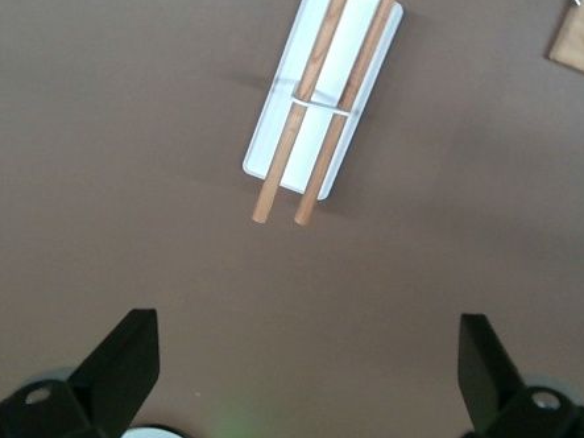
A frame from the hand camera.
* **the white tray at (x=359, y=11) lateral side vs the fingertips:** right
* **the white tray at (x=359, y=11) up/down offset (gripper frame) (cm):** 17.7 up
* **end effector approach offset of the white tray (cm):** 40.7
